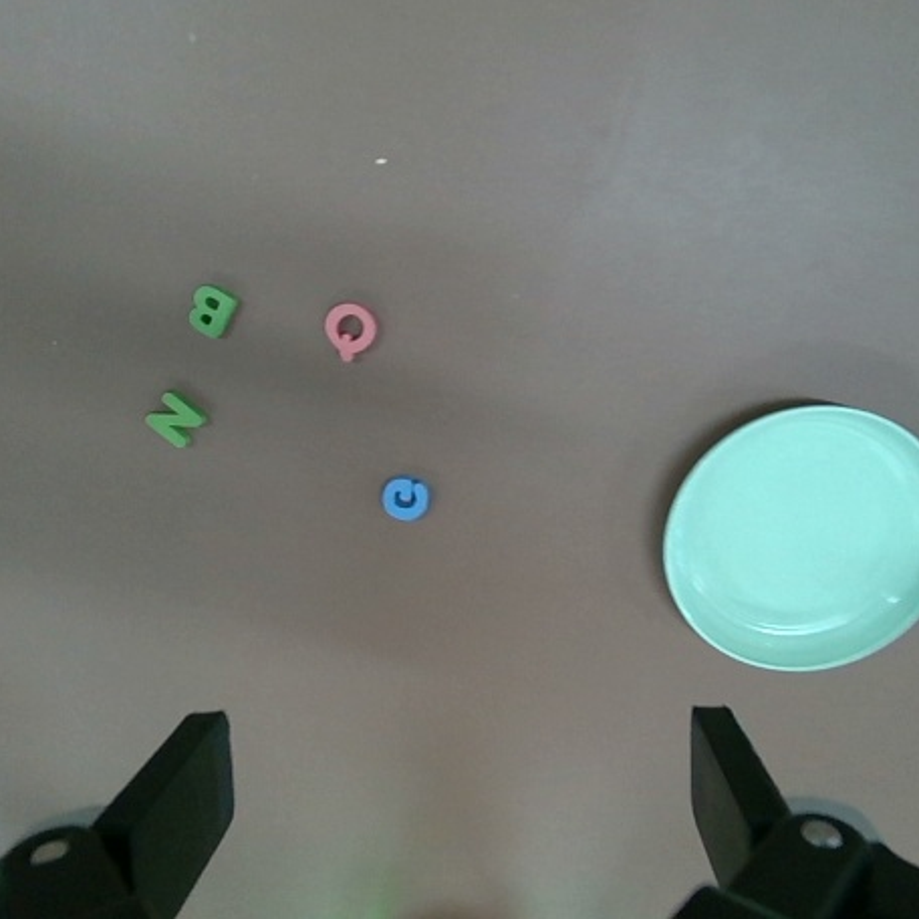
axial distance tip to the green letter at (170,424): 0.381 m.
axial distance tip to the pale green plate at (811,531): 0.384 m.
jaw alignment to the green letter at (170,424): Left: 0.222 m and up: 0.026 m.
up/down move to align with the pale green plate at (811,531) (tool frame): Down: 0.051 m.
